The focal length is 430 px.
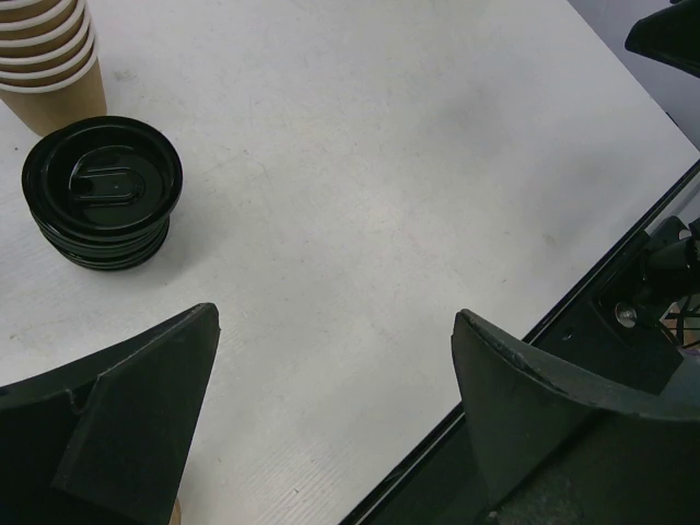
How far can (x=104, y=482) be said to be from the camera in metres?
0.082

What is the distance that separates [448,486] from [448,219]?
25.8 cm

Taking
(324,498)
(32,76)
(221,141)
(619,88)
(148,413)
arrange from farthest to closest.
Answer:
(619,88) > (221,141) > (324,498) > (32,76) > (148,413)

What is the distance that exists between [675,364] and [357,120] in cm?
45.4

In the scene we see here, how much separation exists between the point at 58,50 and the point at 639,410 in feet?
1.146

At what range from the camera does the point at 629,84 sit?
61.9 centimetres

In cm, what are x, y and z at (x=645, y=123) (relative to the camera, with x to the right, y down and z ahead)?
(42.3, -20.5, 60.2)

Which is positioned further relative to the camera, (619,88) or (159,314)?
(619,88)

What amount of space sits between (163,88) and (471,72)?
0.363 m

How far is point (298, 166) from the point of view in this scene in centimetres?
42.8

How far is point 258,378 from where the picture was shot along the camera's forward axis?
0.358 meters

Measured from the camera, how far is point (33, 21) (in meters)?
0.250

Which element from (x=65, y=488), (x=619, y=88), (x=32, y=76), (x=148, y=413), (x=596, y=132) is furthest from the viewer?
(x=619, y=88)

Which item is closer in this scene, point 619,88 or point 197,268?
point 197,268

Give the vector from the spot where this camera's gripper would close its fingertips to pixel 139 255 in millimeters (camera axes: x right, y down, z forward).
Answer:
(-155, -26, 179)

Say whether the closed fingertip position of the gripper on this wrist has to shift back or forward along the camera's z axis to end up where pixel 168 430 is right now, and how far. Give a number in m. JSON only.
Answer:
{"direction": "back", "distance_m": 0.039}

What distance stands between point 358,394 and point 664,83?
675 mm

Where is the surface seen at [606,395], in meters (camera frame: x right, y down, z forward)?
(0.046, 0.023, 0.075)

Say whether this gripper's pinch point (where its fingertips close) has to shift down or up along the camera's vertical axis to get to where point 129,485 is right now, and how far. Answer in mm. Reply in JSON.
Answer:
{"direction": "down", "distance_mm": 30}

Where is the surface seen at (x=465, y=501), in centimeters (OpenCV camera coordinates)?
(10.3, 20.5, 37.4)

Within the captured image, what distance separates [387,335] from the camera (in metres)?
0.401

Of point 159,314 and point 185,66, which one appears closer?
point 159,314

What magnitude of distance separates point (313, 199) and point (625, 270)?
372 mm

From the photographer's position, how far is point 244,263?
15.12 inches

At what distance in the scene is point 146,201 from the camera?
0.973 ft

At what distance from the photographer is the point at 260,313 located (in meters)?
0.374

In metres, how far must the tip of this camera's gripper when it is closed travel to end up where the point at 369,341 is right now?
0.251
